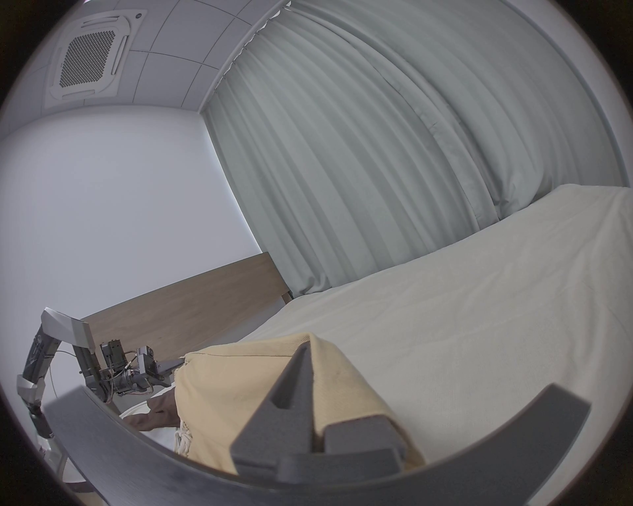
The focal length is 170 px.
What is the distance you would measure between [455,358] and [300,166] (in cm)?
118.6

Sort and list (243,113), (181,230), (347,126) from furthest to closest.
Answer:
(243,113)
(181,230)
(347,126)

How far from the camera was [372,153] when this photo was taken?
0.829 metres

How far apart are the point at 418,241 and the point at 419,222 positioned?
0.330ft

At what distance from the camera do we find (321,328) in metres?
0.615

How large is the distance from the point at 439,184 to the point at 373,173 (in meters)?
0.360

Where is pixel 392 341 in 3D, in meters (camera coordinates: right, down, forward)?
(0.175, 0.199, 0.343)

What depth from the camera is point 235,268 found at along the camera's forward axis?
1.184 meters

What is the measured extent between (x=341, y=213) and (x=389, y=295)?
2.010ft

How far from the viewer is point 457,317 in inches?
11.20

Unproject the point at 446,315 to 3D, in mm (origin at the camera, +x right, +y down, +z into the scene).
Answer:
(293, 139, 313)

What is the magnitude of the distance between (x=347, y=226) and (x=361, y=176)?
313mm

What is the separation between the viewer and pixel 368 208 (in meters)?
0.933

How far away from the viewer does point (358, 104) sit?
0.786 m

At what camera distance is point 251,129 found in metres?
1.195

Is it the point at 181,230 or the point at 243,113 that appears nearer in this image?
the point at 181,230

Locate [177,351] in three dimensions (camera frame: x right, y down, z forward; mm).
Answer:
(-745, 527, 683)

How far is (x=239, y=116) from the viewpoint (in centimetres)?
123.9

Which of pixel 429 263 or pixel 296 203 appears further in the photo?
pixel 296 203

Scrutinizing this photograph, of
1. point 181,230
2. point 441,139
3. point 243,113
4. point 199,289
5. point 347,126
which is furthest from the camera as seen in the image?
point 243,113

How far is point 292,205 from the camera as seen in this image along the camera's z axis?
1.197 m

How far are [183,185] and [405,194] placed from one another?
5.361 ft

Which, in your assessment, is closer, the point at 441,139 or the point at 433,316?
the point at 433,316
